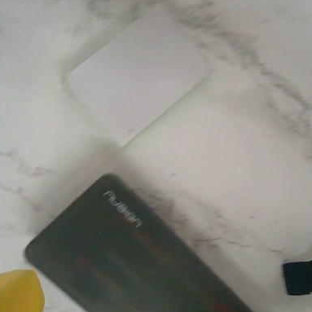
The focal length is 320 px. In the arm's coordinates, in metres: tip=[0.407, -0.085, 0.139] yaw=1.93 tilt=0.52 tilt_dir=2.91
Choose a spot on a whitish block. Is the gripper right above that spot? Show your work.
Whitish block: at (138, 75)
Spot straight below the gripper: (153, 246)
Error right in the image ≈ -0.007 m
Error up in the image ≈ 0.105 m
Image right, in the arm's axes = (cos(yaw), sin(yaw)) = (cos(1.93), sin(1.93)) = (-0.352, 0.936)
Image up, in the arm's axes = (-sin(yaw), cos(yaw)) = (-0.936, -0.352)
Move = error right × image right + error up × image up = -0.007 × (-0.352, 0.936) + 0.105 × (-0.936, -0.352) = (-0.096, -0.044) m
Target = tip + move = (0.407, -0.085) + (-0.096, -0.044) = (0.311, -0.129) m
Distance to move = √((-0.096)² + (-0.044)²) = 0.106 m
Lined up (within 0.02 m)? 0.106 ≥ 0.02, so no
